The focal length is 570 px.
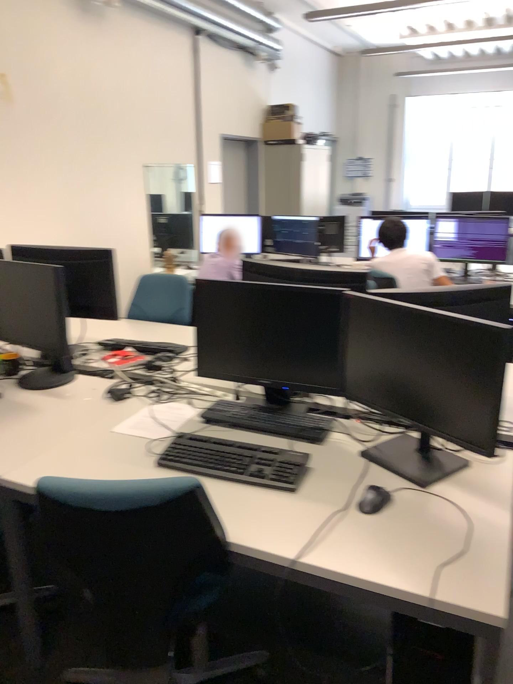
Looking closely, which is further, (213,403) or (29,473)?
(213,403)

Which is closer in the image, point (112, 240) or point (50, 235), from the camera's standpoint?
point (50, 235)

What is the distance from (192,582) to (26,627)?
2.50ft

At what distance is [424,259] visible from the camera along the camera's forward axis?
409 centimetres

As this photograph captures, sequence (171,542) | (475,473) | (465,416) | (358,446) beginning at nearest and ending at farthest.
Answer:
(171,542) < (465,416) < (475,473) < (358,446)

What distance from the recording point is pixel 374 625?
79.6 inches

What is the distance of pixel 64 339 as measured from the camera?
2430 millimetres

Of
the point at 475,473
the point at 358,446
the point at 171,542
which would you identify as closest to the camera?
the point at 171,542

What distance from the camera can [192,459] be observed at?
1742mm

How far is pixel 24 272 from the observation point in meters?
2.42

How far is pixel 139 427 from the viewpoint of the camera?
201 cm

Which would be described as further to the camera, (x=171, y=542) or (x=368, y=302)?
(x=368, y=302)

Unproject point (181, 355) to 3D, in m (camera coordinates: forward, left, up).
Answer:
(2.80, 0.36, -0.10)

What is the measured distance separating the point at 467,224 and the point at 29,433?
366 centimetres

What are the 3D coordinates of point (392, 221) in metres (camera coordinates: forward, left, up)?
(4.62, -1.11, 0.91)

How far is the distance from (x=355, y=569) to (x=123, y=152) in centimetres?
391

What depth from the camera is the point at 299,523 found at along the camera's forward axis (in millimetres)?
1452

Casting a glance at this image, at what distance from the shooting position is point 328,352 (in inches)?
76.9

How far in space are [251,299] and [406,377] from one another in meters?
0.61

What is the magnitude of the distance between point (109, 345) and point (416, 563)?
206cm

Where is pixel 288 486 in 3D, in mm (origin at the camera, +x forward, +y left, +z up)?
(1612, -94, -430)

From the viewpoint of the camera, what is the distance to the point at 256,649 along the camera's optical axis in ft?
6.11

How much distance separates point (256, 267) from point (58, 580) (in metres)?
1.46
